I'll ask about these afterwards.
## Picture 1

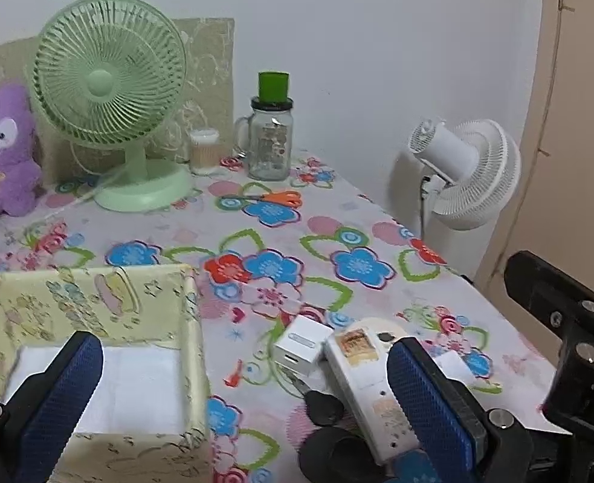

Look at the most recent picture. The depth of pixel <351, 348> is 303 mm.
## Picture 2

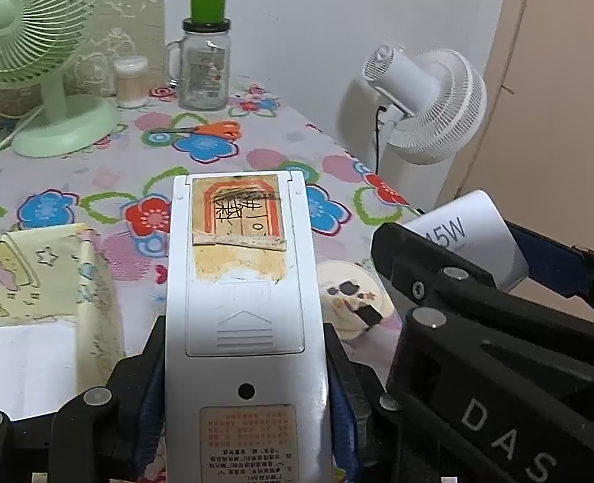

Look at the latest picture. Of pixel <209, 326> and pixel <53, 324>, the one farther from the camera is pixel <53, 324>.
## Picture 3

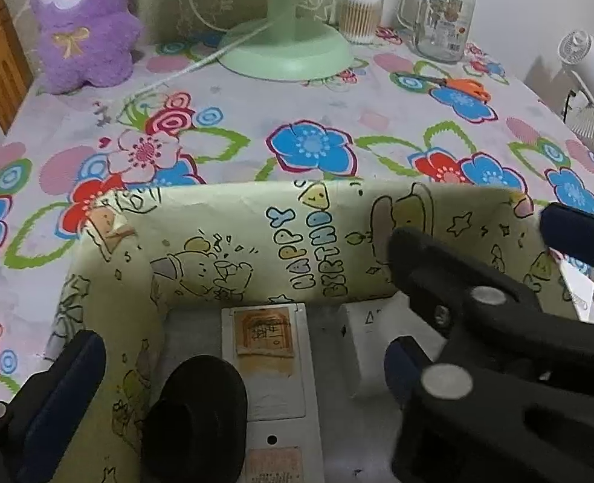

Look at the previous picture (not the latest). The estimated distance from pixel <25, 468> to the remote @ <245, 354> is 64 mm.
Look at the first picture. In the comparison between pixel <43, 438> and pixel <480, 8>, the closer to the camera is pixel <43, 438>.
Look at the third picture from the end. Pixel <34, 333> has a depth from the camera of 272 mm.
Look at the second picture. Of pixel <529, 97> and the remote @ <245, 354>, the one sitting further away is pixel <529, 97>.
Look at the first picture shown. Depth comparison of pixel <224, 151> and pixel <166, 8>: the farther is pixel <224, 151>.
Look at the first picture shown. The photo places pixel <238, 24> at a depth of 606 mm.
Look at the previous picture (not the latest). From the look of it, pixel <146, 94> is 533 mm from the camera.
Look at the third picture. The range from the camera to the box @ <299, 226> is 155 mm.
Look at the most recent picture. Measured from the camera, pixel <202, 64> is 407 mm away.
